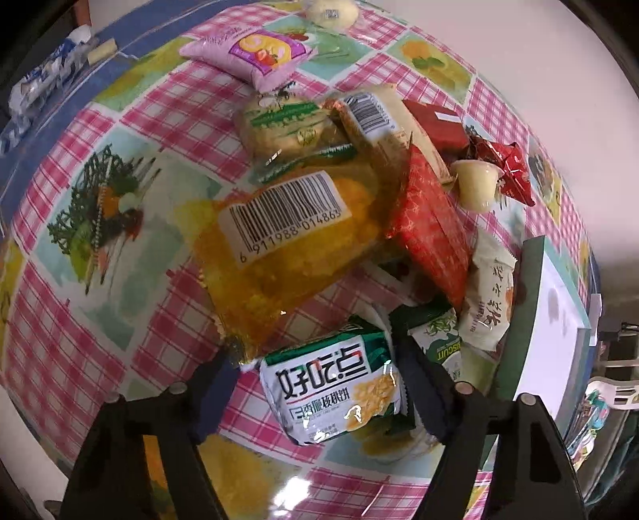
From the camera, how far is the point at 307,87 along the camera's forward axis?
15.4 cm

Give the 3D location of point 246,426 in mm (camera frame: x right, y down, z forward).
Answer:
(-40, 84, 114)

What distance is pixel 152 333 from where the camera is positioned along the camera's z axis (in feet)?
0.357

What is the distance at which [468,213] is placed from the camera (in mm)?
176

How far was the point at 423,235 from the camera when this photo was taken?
0.344 ft

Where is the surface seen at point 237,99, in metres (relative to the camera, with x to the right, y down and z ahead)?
(-0.059, -0.128, 0.138)

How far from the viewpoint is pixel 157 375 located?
10.6 cm

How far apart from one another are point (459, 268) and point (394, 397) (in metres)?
0.091

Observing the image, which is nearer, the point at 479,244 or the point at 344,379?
the point at 344,379

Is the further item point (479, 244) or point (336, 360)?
point (479, 244)

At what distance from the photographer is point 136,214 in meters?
0.113

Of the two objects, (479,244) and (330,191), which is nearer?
(330,191)

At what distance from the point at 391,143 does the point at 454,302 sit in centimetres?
10.6

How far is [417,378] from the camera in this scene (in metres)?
0.086

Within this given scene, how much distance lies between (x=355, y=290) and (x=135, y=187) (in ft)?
0.495

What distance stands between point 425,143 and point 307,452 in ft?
0.651

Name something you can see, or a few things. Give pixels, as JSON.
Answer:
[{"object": "bench cloth", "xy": [80, 248]}]

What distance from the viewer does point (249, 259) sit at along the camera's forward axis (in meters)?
0.093
